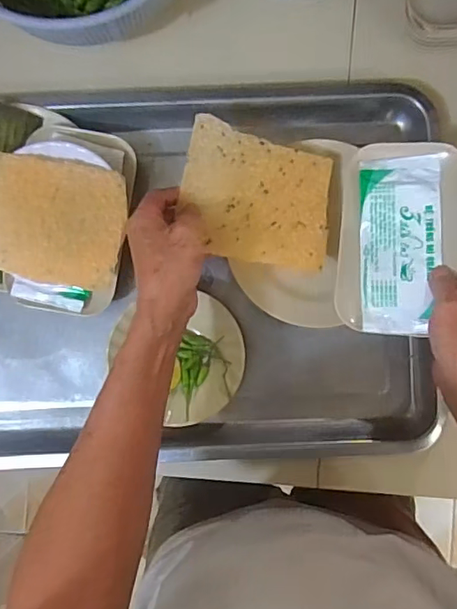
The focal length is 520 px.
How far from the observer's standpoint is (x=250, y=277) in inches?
19.29

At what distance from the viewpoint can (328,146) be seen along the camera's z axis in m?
0.490

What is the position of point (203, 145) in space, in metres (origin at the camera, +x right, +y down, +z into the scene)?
(-0.021, -0.136, 0.446)

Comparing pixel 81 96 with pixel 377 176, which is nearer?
pixel 377 176

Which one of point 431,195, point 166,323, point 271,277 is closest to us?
point 166,323

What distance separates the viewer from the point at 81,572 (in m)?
0.311

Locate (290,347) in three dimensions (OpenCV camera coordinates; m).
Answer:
(0.062, 0.042, 0.516)

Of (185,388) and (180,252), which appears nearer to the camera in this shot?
(180,252)

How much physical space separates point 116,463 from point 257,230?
225 millimetres

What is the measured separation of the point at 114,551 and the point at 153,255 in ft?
0.640

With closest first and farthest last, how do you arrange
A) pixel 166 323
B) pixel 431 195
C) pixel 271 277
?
pixel 166 323, pixel 431 195, pixel 271 277

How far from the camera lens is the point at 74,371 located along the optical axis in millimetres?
526

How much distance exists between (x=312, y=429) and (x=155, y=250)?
0.246m

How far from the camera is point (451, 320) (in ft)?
1.251

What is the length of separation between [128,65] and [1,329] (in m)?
0.297

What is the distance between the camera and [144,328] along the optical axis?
371 mm

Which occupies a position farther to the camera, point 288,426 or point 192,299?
point 288,426

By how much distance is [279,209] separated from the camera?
1.512 ft

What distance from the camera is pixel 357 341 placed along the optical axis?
508 mm

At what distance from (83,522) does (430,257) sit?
13.07 inches

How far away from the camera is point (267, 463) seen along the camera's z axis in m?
0.512

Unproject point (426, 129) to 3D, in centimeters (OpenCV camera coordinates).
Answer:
(18.5, -16.4, 47.7)

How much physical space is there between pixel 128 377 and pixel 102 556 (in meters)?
0.110
